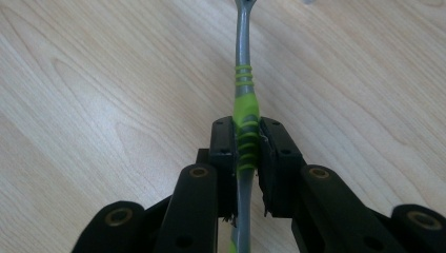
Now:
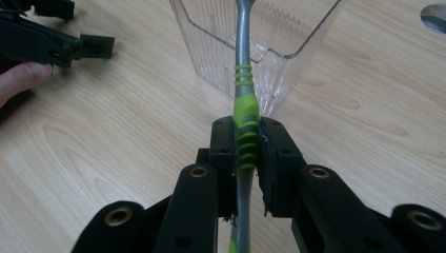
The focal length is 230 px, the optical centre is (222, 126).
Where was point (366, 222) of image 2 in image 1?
on the gripper
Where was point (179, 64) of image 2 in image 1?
out of view
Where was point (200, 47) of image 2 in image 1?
out of view
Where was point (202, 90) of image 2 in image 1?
out of view
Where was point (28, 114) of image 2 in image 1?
out of view
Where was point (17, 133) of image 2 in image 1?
out of view
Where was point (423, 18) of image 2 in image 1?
out of view
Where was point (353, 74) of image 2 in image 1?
out of view
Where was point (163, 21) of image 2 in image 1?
out of view
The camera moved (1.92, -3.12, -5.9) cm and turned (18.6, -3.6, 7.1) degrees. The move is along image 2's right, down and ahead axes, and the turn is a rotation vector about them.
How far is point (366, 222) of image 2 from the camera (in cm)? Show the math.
In image 1: it moves with the camera, so can't triangulate
Depth ≈ 5.3 cm
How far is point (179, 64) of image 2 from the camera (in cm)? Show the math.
In image 1: out of view, so can't triangulate
Depth ≈ 26.6 cm
